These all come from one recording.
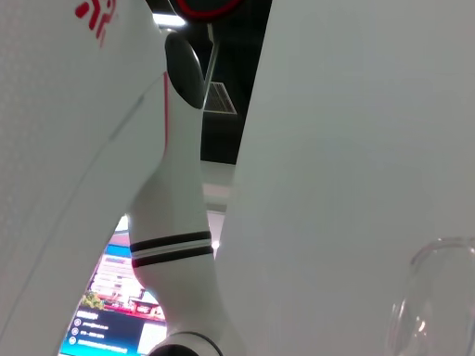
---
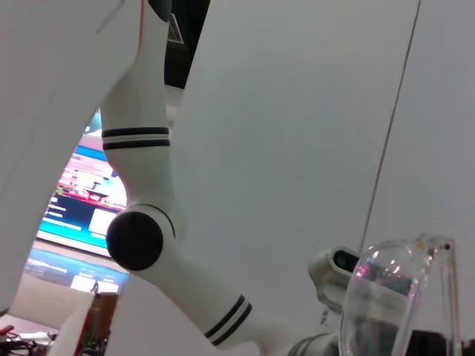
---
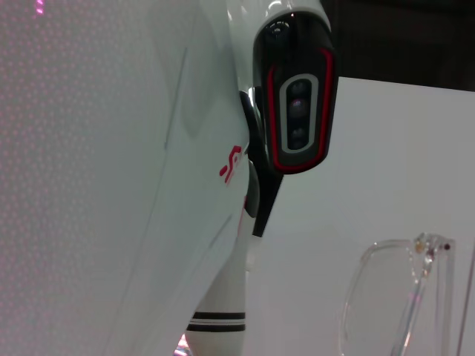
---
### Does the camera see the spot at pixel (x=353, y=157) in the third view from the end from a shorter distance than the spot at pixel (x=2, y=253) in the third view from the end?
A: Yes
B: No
B

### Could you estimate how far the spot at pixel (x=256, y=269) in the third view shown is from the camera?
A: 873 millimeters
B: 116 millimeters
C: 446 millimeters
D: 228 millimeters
A

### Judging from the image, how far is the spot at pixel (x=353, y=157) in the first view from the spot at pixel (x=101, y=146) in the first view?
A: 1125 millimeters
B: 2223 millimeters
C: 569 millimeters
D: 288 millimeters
C

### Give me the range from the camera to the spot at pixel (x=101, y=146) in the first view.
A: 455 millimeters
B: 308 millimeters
B

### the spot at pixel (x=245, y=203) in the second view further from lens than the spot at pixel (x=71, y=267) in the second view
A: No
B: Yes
A

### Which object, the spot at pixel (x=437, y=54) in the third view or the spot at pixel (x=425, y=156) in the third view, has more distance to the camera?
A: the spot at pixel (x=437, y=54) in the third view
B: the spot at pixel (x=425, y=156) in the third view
A

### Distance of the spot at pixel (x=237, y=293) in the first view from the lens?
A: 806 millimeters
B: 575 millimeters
A

